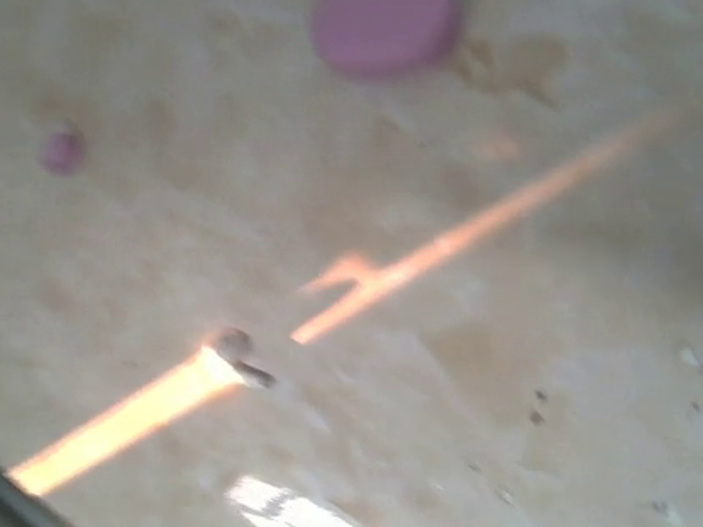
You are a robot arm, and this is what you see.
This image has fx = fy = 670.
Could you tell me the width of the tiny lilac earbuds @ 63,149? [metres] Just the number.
0.022
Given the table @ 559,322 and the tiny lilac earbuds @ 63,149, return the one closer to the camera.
table
